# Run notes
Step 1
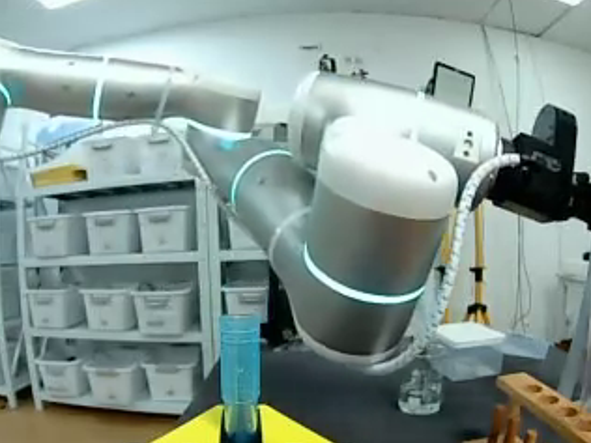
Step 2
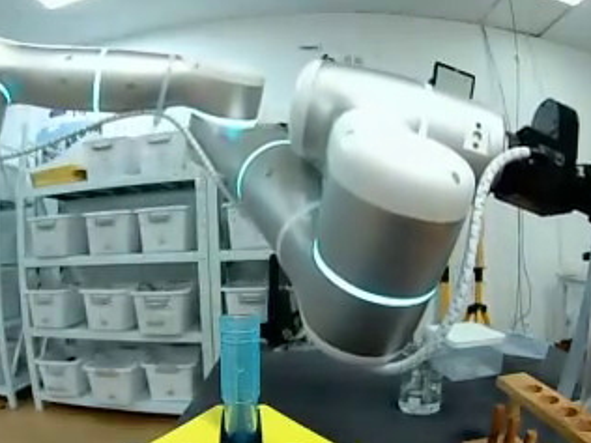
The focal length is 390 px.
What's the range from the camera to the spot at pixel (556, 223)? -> 8.1 ft
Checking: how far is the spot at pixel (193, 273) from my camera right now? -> 7.5 ft
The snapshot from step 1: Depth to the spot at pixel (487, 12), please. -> 7.9 ft
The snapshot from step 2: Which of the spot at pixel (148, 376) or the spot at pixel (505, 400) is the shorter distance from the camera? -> the spot at pixel (505, 400)
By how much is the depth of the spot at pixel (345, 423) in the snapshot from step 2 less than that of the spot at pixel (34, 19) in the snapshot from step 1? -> 5.4 ft
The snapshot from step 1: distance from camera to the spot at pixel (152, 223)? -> 6.4 ft
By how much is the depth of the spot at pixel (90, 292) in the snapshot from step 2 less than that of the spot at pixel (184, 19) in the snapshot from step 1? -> 2.1 ft
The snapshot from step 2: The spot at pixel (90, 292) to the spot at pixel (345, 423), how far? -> 6.1 ft
